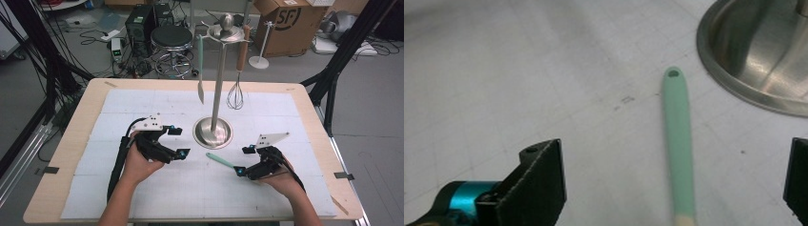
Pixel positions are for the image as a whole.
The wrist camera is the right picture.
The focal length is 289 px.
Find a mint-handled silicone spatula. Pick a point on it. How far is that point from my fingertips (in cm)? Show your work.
Where the fingertips would meet: pixel (667, 160), depth: about 11.2 cm
Mint-handled silicone spatula: pixel (678, 177), depth: about 15.6 cm
Forward = object depth - fingertip depth = 15.6 - 11.2 = 4.4 cm
Right of the fingertips: about 0.9 cm
Down from the fingertips: about 1.2 cm
Total distance = sqrt(forward^2 + right^2 + down^2) = sqrt(4.4^2 + 0.9^2 + 1.2^2) = 4.6 cm
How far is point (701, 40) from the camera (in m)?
0.213
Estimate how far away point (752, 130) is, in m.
0.169
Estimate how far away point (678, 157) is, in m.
0.162
